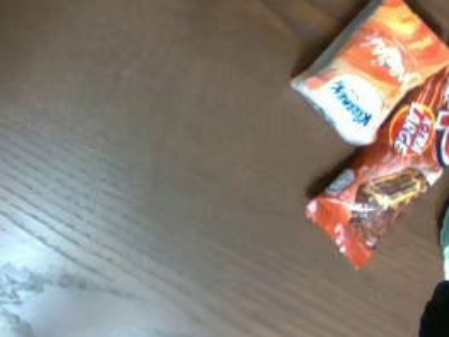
* **the orange snack packet located at (386, 52) measured width:** 4.5 centimeters
* **the orange snack packet located at (386, 52) overall length:** 7.4 centimeters
